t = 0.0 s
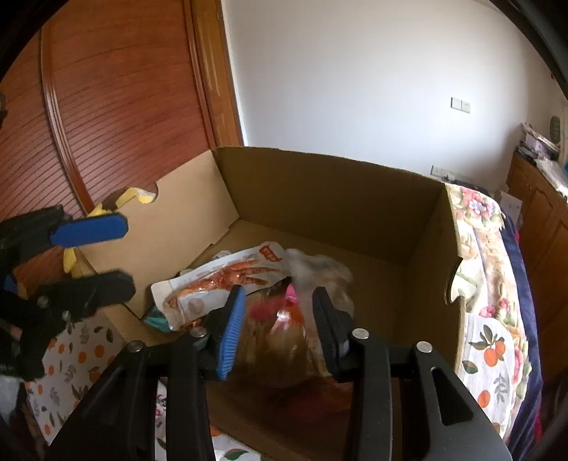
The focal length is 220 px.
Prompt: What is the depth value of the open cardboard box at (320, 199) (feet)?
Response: 0.8 feet.

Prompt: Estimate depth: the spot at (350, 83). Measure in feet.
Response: That's 4.3 feet.

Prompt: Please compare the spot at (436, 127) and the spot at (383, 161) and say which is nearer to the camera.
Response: The spot at (436, 127) is nearer.

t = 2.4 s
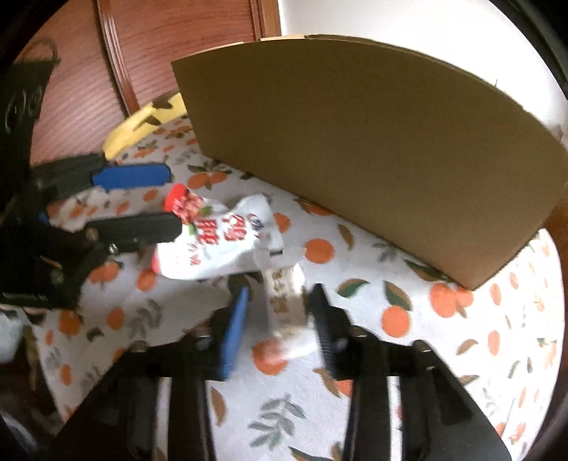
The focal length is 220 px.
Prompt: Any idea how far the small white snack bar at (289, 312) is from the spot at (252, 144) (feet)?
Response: 0.4 feet

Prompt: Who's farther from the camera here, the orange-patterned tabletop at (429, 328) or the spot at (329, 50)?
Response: It's the orange-patterned tabletop at (429, 328).

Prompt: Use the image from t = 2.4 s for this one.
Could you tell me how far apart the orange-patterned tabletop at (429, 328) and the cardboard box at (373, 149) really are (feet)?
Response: Somewhere around 0.4 feet.

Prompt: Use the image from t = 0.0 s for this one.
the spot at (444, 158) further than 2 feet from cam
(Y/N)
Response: Y

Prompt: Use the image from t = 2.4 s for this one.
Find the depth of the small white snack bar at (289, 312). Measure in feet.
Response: Maybe 0.4 feet.

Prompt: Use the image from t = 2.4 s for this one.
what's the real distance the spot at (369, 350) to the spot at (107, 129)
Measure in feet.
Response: That's roughly 2.8 feet.

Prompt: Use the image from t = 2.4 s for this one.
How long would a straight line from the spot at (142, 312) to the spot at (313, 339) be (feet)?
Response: I get 0.4 feet.

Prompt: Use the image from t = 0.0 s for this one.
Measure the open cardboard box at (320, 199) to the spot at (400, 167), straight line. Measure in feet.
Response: Looks like 5.6 feet.

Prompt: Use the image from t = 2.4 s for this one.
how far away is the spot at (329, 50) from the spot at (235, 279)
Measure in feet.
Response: I'd say 0.5 feet.

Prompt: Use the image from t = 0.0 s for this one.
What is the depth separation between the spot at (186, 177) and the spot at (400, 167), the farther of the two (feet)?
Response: It's 4.2 feet deeper.

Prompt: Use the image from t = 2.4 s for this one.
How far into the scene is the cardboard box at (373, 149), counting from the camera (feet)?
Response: 0.3 feet.

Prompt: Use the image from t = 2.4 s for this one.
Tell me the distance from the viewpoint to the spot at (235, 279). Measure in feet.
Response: It's about 0.5 feet away.

